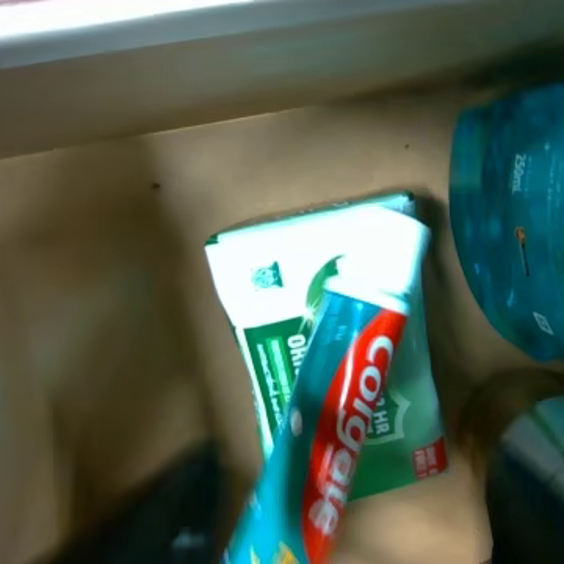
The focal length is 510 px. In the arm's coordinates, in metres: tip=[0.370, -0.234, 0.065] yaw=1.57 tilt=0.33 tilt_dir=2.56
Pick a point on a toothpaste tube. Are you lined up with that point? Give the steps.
Toothpaste tube: pixel (285, 530)
Going straight down, the gripper lands at: (332, 411)
Gap right in the image ≈ -0.011 m
Gap up in the image ≈ -0.026 m
Image right, in the arm's axes = (cos(yaw), sin(yaw)) = (cos(1.57), sin(1.57)) = (0.001, 1.000)
Image up, in the arm's axes = (-sin(yaw), cos(yaw)) = (-1.000, 0.001)
Move = gap right × image right + gap up × image up = -0.011 × (0.001, 1.000) + (-0.026) × (-1.000, 0.001) = (0.026, -0.011) m
Goal = tip + move = (0.370, -0.234) + (0.026, -0.011) = (0.396, -0.245) m
Length of the move = √(0.026² + (-0.011)²) = 0.028 m
Lined up (within 0.02 m)? 0.028 ≥ 0.02, so no
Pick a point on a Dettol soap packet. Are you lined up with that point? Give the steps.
Dettol soap packet: pixel (276, 257)
Going straight down, the gripper lands at: (332, 411)
Gap right in the image ≈ -0.011 m
Gap up in the image ≈ 0.032 m
Image right, in the arm's axes = (cos(yaw), sin(yaw)) = (cos(1.57), sin(1.57)) = (0.001, 1.000)
Image up, in the arm's axes = (-sin(yaw), cos(yaw)) = (-1.000, 0.001)
Move = gap right × image right + gap up × image up = -0.011 × (0.001, 1.000) + 0.032 × (-1.000, 0.001) = (-0.032, -0.011) m
Goal = tip + move = (0.370, -0.234) + (-0.032, -0.011) = (0.338, -0.245) m
Length of the move = √((-0.032)² + (-0.011)²) = 0.034 m
Lined up (within 0.02 m)? 0.034 ≥ 0.02, so no
